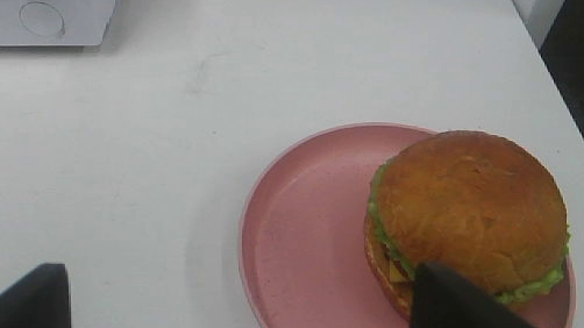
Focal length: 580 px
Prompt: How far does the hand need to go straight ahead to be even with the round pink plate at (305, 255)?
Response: Along the gripper's pointing direction, the round pink plate lies ahead of the fingertips by 0.233m.

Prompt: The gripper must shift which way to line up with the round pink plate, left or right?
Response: Aligning the TCP with the round pink plate requires a shift to the right.

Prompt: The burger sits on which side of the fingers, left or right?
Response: To line up with the burger, the gripper must shift right.

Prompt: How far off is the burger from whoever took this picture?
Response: The camera is separated from the burger by 0.297m.

